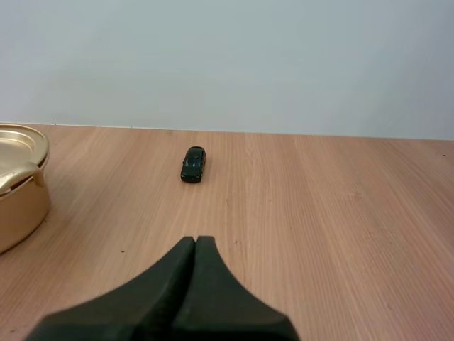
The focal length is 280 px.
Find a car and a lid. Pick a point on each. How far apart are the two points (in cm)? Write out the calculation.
Car: pixel (196, 156), depth: about 37.9 cm
Lid: pixel (24, 145), depth: about 29.7 cm
Offset in the image plane: about 17.9 cm
Depth offset = 37.9 - 29.7 = 8.2 cm
Total distance = sqrt(offset in the image plane^2 + depth offset^2) = sqrt(17.9^2 + 8.2^2) = 19.7 cm
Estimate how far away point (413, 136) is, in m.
0.481
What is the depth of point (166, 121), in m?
0.478
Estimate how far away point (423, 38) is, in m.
0.393
